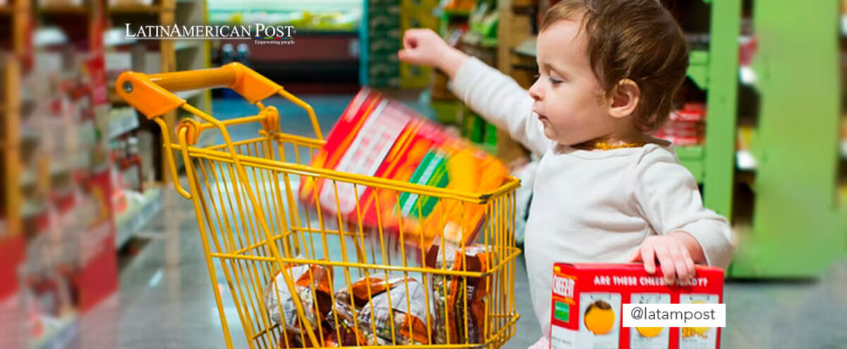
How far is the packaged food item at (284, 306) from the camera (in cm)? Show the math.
Edge pixels: (298, 264), (298, 347)
Actual span ≈ 12.6 cm
Span in the image = 347 − 264 = 83 px
Focal length ≈ 980 px
Depth = focal length × actual span / span in the image = 980 × 12.6 / 83 = 148.8 cm
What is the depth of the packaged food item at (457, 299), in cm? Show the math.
Edge pixels: (463, 247), (457, 343)
Actual span ≈ 14.1 cm
Span in the image = √((463 − 457)² + (343 − 247)²) = 96 px
Depth = focal length × actual span / span in the image = 980 × 14.1 / 96 = 143.9 cm
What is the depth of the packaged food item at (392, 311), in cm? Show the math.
Edge pixels: (357, 314), (426, 314)
Actual span ≈ 10.2 cm
Span in the image = 426 − 357 = 69 px
Depth = focal length × actual span / span in the image = 980 × 10.2 / 69 = 144.9 cm
